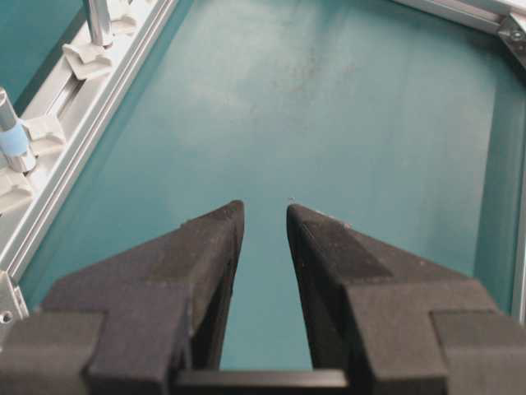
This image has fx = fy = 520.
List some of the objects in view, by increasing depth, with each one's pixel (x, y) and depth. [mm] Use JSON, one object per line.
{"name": "silver aluminum rail", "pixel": [83, 109], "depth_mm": 259}
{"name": "metal rod", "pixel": [98, 16], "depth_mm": 260}

